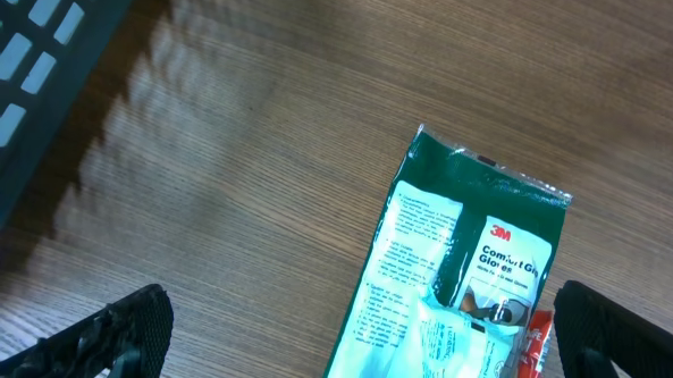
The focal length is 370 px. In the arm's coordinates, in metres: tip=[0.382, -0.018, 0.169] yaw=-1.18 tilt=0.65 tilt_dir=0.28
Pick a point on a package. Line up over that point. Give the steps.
Package: at (468, 235)
Spot straight below the gripper: (340, 267)
Error right in the picture ≈ 0.092 m
Error up in the picture ≈ 0.024 m
Picture right, in the arm's axes = (cos(yaw), sin(yaw)) = (cos(-1.18), sin(-1.18)) = (0.381, -0.925)
Picture up, in the arm's axes = (-sin(yaw), cos(yaw)) = (0.925, 0.381)
Move = error right × picture right + error up × picture up = 0.092 × (0.381, -0.925) + 0.024 × (0.925, 0.381) = (0.057, -0.076) m
Goal = tip + move = (0.382, -0.018) + (0.057, -0.076) = (0.439, -0.094) m
Distance to move = √(0.057² + (-0.076)²) = 0.095 m
Lined up before the move (within 0.02 m)? 0.095 ≥ 0.02, so no
